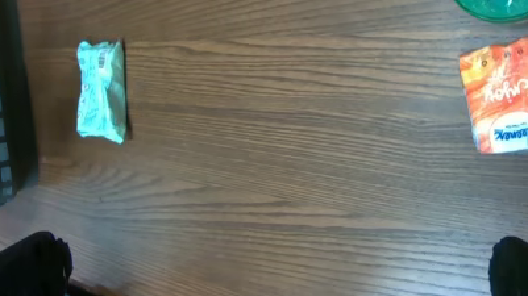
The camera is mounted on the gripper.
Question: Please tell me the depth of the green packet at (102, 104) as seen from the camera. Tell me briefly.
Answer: The camera sees the green packet at (102, 104) at a depth of 53.0 cm.

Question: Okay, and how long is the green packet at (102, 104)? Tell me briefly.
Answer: From one end to the other, the green packet at (102, 104) is roughly 11.6 cm.

